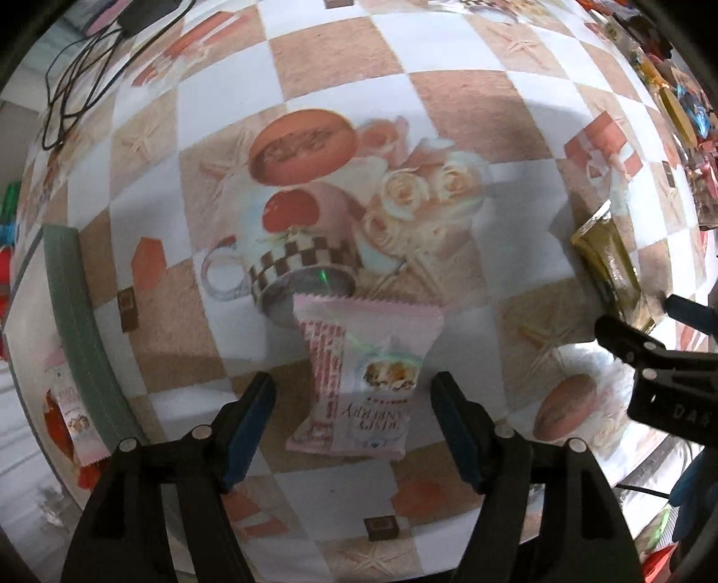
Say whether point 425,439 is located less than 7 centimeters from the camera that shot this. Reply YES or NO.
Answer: NO
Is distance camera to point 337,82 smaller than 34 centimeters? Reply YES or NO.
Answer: YES
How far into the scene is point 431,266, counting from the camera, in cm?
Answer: 15.2 centimeters
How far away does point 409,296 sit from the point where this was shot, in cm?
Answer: 15.4 centimeters
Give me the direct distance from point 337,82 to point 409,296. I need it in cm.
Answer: 15.1 centimeters
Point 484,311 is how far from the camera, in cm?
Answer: 15.2 centimeters
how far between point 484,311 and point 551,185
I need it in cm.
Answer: 10.3 centimeters
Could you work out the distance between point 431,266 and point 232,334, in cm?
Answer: 12.7 centimeters
